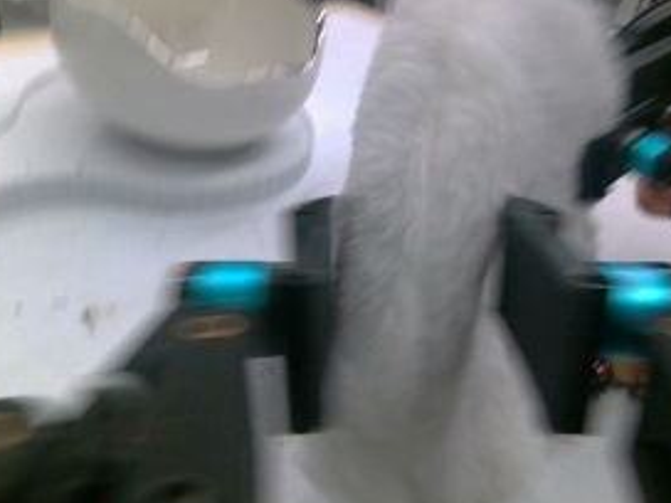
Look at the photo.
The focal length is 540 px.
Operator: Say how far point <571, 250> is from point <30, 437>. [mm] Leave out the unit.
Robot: 78
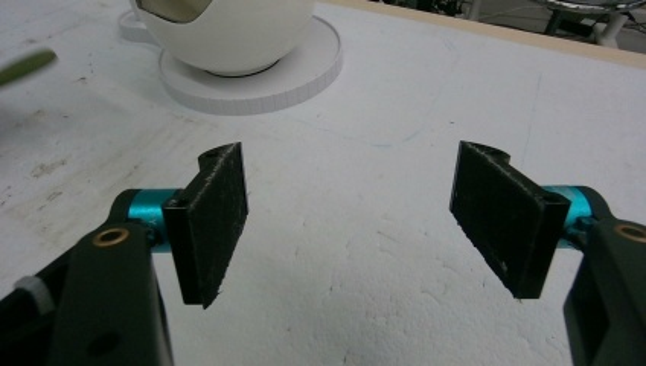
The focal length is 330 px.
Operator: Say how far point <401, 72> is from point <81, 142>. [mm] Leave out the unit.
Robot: 264
